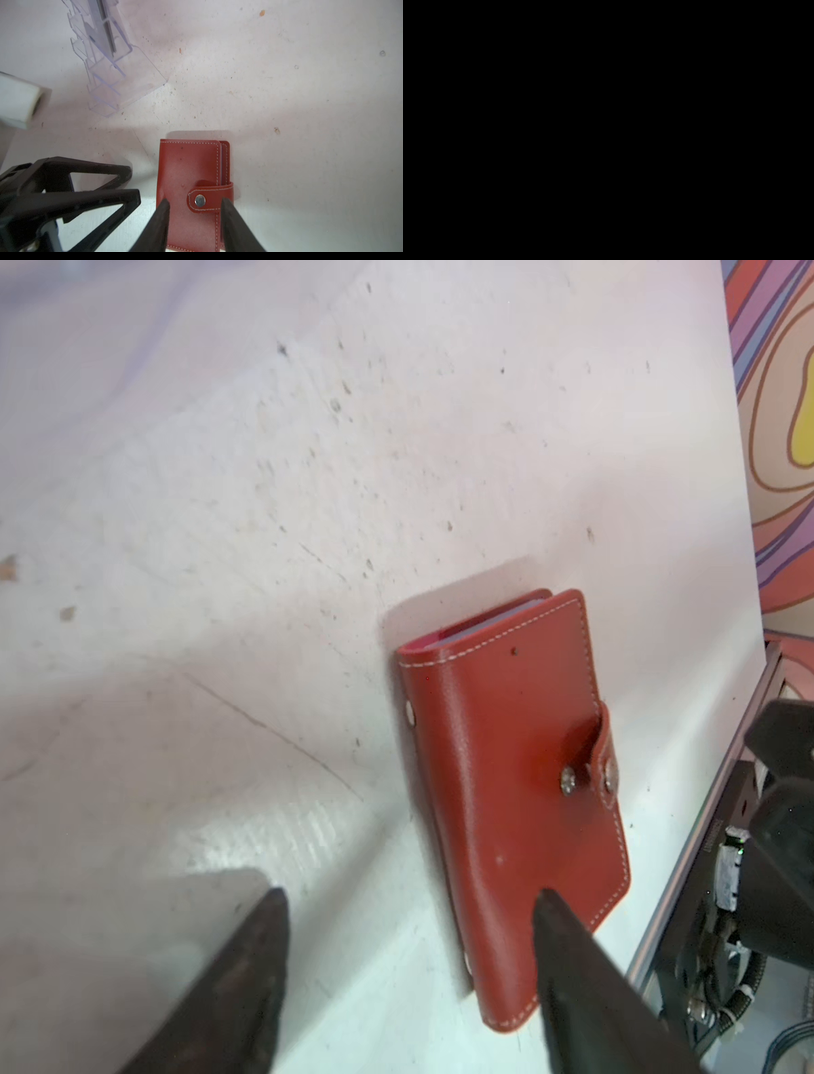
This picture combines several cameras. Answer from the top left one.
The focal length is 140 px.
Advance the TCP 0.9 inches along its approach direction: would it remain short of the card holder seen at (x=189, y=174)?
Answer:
Yep.
